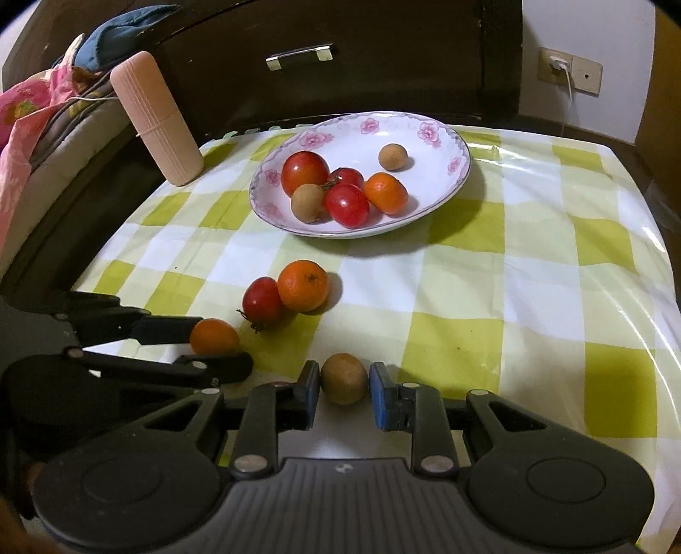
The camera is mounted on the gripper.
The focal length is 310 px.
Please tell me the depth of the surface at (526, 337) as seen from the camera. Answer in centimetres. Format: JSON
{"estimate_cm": 15.8}
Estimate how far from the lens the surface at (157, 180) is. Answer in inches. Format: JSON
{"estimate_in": 18.2}
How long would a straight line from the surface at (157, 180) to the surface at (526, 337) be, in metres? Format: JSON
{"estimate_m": 0.573}
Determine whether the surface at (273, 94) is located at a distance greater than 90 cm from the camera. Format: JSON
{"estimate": false}
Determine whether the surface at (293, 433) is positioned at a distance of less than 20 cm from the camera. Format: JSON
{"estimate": true}
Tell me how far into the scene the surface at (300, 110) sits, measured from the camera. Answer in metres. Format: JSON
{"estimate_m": 0.403}
